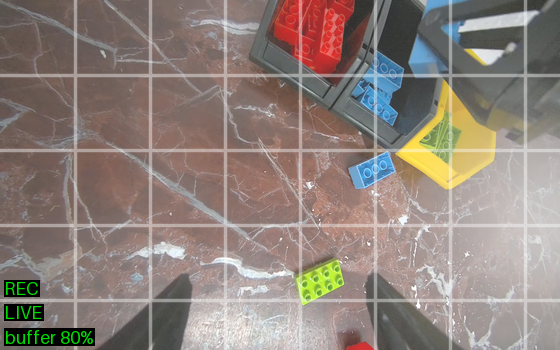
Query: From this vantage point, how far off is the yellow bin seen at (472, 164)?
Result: 29.9 centimeters
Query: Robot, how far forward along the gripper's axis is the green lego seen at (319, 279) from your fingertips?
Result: 10.1 centimeters
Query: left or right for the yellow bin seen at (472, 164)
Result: Right
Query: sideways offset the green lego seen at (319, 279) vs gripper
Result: Right by 5.1 centimeters
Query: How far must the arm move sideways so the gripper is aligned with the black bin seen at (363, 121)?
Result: Right by 11.8 centimeters
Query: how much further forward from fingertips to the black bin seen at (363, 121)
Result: 21.2 centimeters
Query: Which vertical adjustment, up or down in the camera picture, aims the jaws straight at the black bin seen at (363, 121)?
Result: Up
